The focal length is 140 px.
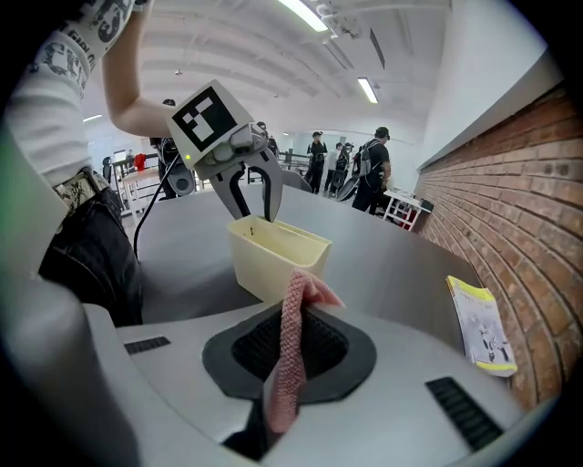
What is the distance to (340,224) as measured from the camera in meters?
0.476

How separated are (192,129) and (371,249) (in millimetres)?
450

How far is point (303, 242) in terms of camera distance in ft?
0.604

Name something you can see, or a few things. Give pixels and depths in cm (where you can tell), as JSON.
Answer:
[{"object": "pale yellow open box", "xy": [272, 257], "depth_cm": 14.7}, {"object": "yellow booklet", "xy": [480, 327]}, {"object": "pink knitted cloth", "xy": [292, 310], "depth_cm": 8.5}]

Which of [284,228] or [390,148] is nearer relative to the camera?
[284,228]

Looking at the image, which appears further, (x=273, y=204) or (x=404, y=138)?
(x=404, y=138)

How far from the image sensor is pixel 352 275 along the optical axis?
26.5 centimetres

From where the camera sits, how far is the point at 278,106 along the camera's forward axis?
4.506 m

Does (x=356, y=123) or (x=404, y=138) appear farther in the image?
(x=356, y=123)

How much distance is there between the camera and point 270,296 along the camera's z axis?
0.179m

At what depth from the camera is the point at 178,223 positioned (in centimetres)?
35.1

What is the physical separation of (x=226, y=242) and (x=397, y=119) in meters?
5.770

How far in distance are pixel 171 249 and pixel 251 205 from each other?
337mm

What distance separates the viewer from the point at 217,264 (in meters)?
0.245

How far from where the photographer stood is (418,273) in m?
0.284

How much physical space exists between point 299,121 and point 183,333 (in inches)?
250.64

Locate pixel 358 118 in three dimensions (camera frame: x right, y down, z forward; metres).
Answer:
(2.271, -3.963, 3.748)

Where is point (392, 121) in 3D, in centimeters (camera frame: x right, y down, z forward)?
(323.2, -358.9, 320.4)
